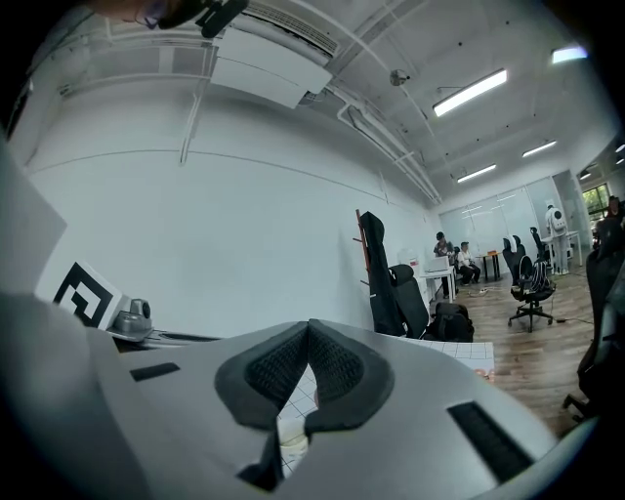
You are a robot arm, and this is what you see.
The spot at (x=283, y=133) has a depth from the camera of one hundred thirty centimetres.
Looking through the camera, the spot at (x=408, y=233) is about two hundred fifty-five centimetres away.
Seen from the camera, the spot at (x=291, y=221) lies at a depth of one hundred twelve centimetres.
